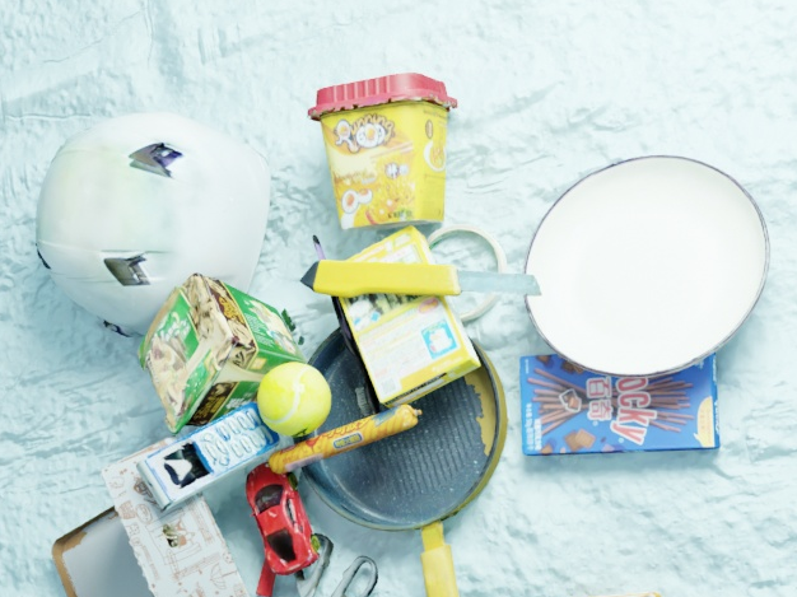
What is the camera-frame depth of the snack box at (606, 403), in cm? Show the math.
Edges: (520, 405), (716, 398)
True size parallel to the image plane ≈ 16.1 cm
Size in pixels = √((716 - 520)² + (405 - 398)²) = 196 px
Focal length ≈ 1170 px
Depth = focal length · true size / size in pixels = 1170 · 16.1 / 196 = 96.1 cm
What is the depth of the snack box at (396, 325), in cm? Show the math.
Edges: (368, 246), (431, 392)
True size parallel to the image plane ≈ 13.6 cm
Size in pixels = √((431 - 368)² + (392 - 246)²) = 159 px
Depth = focal length · true size / size in pixels = 1170 · 13.6 / 159 = 100.1 cm
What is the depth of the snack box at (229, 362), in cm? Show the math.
Edges: (155, 390), (291, 319)
True size parallel to the image plane ≈ 14.1 cm
Size in pixels = √((291 - 155)² + (390 - 319)²) = 153 px
Depth = focal length · true size / size in pixels = 1170 · 14.1 / 153 = 107.8 cm
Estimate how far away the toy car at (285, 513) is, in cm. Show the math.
Edges: (265, 463), (297, 572)
True size parallel to the image plane ≈ 10.4 cm
Size in pixels = √((297 - 265)² + (572 - 463)²) = 114 px
Depth = focal length · true size / size in pixels = 1170 · 10.4 / 114 = 106.7 cm
